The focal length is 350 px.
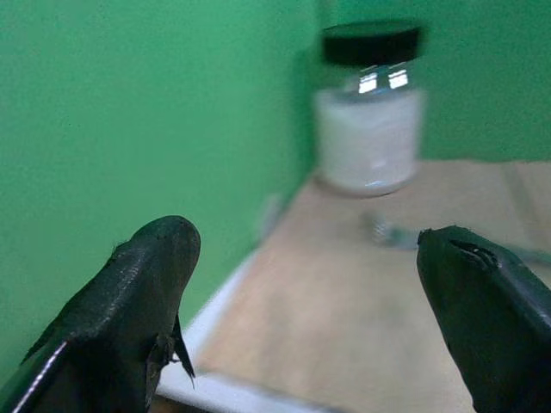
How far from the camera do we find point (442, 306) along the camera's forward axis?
0.283 ft

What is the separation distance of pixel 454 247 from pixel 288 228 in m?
0.265

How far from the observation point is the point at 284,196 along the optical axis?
14.16 inches

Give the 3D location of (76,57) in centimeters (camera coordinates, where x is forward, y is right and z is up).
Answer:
(16.9, -9.8, 7.2)

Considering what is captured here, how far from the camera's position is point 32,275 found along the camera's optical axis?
16.5cm

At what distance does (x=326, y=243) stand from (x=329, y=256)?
17 mm

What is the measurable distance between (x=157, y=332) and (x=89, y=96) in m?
0.149

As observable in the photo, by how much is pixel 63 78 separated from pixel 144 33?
0.185ft

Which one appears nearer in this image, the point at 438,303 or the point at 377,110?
the point at 438,303

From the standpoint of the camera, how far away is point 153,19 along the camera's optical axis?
0.665 ft

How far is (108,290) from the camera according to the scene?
63mm

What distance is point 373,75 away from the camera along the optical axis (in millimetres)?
312

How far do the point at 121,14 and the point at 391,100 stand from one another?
23.6 centimetres

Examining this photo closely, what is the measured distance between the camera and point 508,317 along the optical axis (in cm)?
6.5

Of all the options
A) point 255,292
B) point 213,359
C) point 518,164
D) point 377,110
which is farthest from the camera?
point 518,164

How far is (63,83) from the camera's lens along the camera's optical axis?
0.544ft

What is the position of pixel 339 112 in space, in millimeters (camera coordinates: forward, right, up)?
(337, 59, 90)

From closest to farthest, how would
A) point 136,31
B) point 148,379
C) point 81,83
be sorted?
1. point 148,379
2. point 81,83
3. point 136,31

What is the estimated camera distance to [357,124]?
0.336 metres

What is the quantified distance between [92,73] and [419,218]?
29.2 centimetres

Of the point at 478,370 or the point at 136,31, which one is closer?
the point at 478,370

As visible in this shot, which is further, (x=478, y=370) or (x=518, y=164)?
(x=518, y=164)

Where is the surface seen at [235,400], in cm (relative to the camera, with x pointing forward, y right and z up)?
(21.5, -2.6, -12.0)
